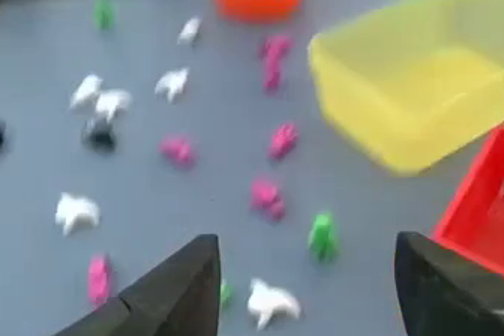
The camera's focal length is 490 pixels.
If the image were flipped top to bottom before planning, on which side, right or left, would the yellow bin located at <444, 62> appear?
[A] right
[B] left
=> A
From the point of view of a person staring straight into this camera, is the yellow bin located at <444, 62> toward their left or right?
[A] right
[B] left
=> B
